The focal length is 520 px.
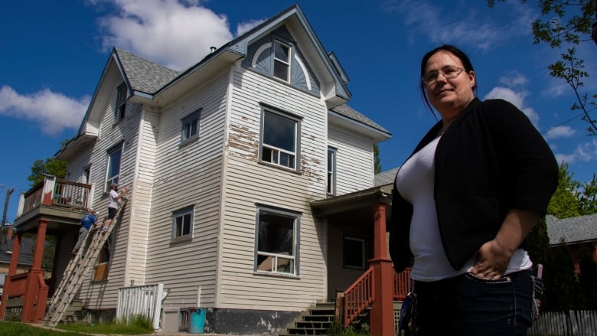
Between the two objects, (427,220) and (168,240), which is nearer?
(427,220)

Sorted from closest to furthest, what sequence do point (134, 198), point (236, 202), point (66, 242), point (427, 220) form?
point (427, 220) → point (236, 202) → point (134, 198) → point (66, 242)

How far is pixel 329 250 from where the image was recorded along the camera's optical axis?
16.8 metres

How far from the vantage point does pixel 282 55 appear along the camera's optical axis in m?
16.5

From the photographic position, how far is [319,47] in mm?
16766

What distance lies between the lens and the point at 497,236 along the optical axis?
74.7 inches

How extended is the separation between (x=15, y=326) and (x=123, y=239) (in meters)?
5.66

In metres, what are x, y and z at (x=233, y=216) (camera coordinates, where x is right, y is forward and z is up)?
(-1.70, 13.58, -1.27)

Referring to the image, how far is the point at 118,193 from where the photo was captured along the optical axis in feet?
55.2

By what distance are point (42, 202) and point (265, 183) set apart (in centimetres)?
867

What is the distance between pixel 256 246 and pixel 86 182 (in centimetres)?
1018

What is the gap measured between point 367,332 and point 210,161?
6129 millimetres

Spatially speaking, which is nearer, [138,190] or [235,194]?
[235,194]

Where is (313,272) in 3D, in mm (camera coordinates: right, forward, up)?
(432, 15109, -3010)

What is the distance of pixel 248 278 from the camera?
13.4 metres

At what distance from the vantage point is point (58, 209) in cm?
1833

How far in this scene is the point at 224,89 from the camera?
14.8m

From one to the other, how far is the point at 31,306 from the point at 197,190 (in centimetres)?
688

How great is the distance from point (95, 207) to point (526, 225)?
19.2 m

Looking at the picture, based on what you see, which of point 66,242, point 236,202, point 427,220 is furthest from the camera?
point 66,242

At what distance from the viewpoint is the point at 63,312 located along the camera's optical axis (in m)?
14.6

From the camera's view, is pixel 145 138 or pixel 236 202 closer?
pixel 236 202

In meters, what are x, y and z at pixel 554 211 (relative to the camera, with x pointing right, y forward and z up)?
(21.36, 43.59, -3.64)
